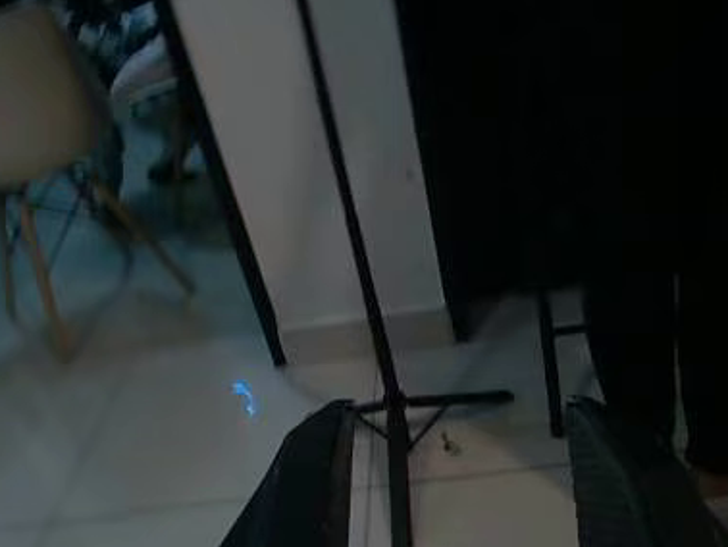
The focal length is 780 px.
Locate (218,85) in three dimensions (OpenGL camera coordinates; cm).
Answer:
(-22.4, 28.9, -124.2)

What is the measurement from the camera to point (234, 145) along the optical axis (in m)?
1.293

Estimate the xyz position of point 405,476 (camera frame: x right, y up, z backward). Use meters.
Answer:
(0.062, -0.305, -1.166)

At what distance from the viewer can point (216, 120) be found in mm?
1273

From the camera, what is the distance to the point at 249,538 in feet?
0.261

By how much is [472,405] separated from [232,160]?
574 mm

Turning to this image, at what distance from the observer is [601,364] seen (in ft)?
3.317

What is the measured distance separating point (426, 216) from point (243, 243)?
323mm

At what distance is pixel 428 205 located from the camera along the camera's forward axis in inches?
52.81

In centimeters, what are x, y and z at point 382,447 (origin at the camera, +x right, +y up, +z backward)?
(3.1, -28.9, -129.0)

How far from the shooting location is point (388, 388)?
1197 millimetres

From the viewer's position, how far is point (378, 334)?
110.3cm

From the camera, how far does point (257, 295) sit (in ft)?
4.745

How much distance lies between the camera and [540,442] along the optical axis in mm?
1243
